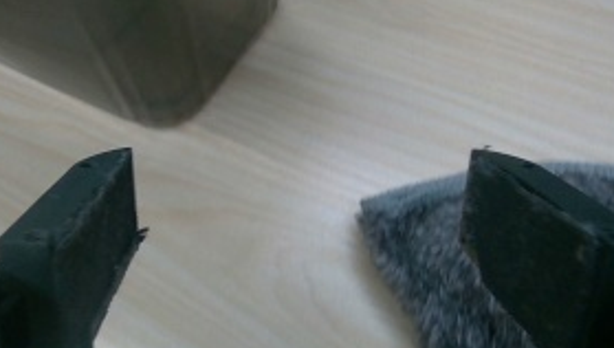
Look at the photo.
<question>How far away from the viewer does the point at [155, 307] sit? No need to be exact. Tell me briefly.</question>
<answer>Close to 0.19 m.</answer>
<question>How far from the camera would you say the point at [348, 29] is? No need to be exact. Tell me briefly.</question>
<answer>Approximately 0.28 m.</answer>
<question>Between the point at [377, 9] and the point at [489, 80], how far is it? No need to be exact. Tell me briefly.</question>
<answer>About 0.08 m, straight-line.</answer>
<question>Tell me how far it is between the point at [159, 181] and the point at [155, 307]. No need to be exact. Tell me briefly.</question>
<answer>About 0.06 m.</answer>
